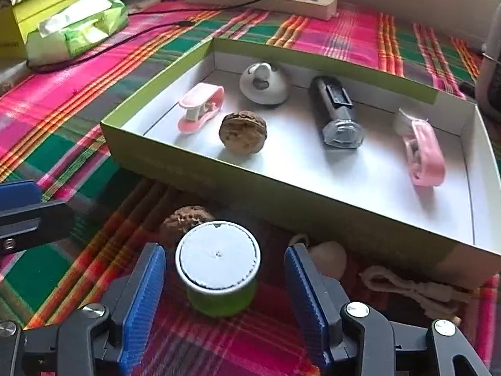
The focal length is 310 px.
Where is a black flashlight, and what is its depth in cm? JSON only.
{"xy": [335, 111], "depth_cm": 19.7}
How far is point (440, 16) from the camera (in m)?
0.405
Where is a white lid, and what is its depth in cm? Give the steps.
Pixel: (218, 271)
Edges: (175, 257), (260, 257)
Apparent size = 260 - 175 = 85 px
Real size: about 3.4 cm
Depth = focal length * real size / apparent size = 310 * 3.4 / 85 = 12.4 cm
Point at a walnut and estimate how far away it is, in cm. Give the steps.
Pixel: (243, 132)
Edges: (220, 126), (265, 140)
Apparent size = sqrt((265 - 220)^2 + (140 - 126)^2) = 47 px
Real size: about 2.9 cm
Depth = focal length * real size / apparent size = 310 * 2.9 / 47 = 19.1 cm
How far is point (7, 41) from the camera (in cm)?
37.1
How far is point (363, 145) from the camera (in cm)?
20.2
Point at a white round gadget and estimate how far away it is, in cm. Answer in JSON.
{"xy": [264, 80], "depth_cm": 23.2}
